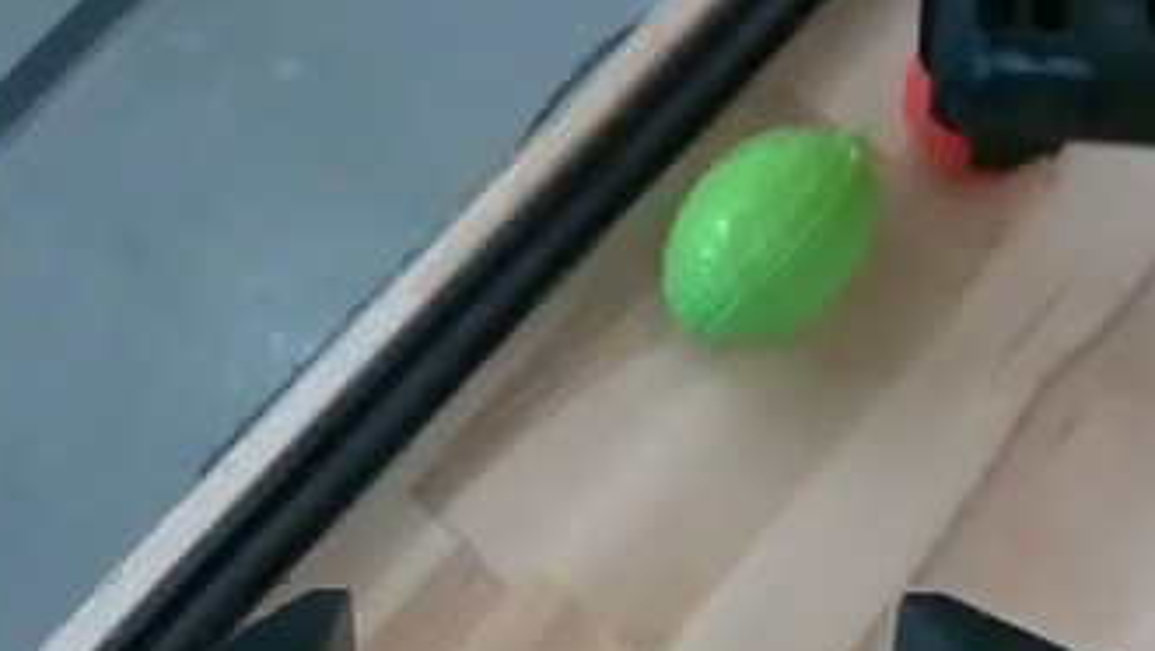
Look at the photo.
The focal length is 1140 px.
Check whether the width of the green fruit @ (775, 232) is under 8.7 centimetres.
Yes.
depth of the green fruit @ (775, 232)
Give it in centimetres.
Roughly 29.4 centimetres.
